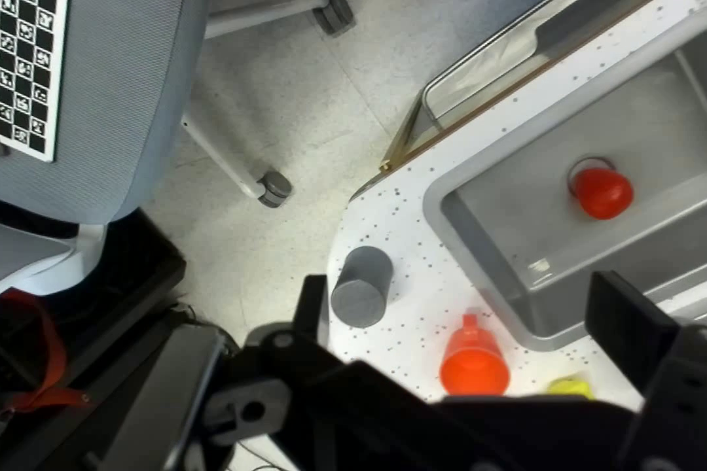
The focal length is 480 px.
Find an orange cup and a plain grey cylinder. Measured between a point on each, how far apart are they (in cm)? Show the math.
Orange cup: at (474, 368), depth ≈ 38.8 cm
Plain grey cylinder: at (361, 292), depth ≈ 35.4 cm
Gap across the image ≈ 11.2 cm
Depth gap = 38.8 - 35.4 = 3.4 cm
Distance = √(gap across the image² + depth gap²) = √(11.2² + 3.4²) = 11.7 cm
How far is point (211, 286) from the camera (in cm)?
115.1
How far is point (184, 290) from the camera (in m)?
1.169
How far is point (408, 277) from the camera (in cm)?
41.7
